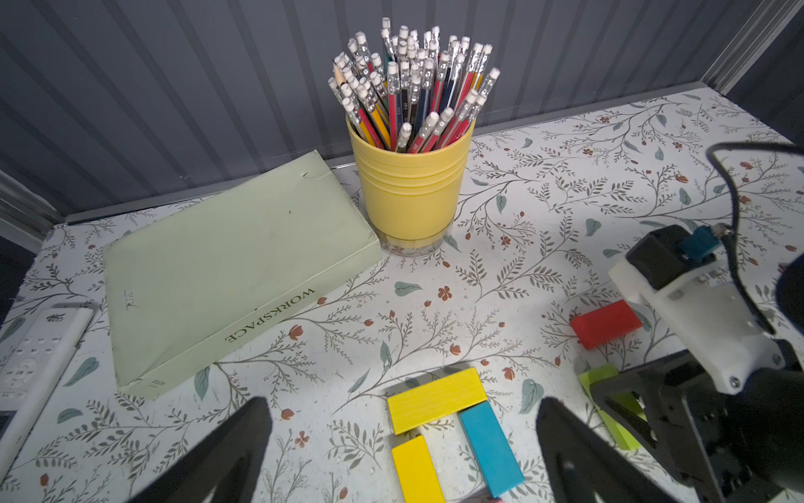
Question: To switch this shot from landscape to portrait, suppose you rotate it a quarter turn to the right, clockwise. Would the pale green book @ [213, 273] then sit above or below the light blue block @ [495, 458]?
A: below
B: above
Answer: B

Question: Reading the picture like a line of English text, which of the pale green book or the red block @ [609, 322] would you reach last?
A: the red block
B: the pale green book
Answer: A

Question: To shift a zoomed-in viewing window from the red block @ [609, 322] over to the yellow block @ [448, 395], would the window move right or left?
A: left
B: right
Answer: A

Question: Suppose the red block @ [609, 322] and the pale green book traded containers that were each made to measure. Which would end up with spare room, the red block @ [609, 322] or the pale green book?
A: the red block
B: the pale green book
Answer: A

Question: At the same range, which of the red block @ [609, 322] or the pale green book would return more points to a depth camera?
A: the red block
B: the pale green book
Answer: B

